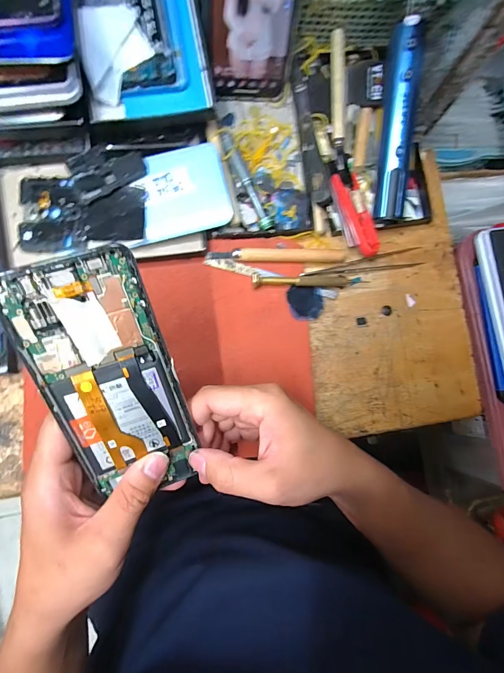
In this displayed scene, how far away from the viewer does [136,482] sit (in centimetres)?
21.6

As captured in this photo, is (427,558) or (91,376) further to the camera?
(427,558)

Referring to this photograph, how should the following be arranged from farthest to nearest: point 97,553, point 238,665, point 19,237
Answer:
point 19,237 → point 238,665 → point 97,553

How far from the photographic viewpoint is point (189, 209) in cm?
32.2

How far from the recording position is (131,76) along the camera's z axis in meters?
0.306

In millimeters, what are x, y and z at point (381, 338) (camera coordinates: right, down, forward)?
(128, 4, 349)

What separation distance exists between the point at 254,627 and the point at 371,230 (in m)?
0.356

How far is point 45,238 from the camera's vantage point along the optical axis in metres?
0.309

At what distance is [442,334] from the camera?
0.355 m

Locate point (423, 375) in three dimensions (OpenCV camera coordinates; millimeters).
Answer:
(171, 40, 347)

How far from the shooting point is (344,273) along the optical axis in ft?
1.152

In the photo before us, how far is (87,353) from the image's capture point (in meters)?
0.199

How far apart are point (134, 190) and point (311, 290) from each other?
181 millimetres

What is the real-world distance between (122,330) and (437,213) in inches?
13.44

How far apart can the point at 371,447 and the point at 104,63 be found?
2.940 feet

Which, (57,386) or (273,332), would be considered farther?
(273,332)

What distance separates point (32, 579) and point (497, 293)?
0.469 metres

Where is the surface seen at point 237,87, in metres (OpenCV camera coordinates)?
(-0.014, -0.231, 0.354)

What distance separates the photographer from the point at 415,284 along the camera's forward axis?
0.361m

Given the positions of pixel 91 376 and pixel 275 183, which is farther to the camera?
pixel 275 183

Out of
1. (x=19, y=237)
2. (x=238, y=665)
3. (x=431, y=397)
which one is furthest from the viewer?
(x=431, y=397)

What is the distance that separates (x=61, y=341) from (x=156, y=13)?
0.945 ft

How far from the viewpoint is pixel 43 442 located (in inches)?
8.05
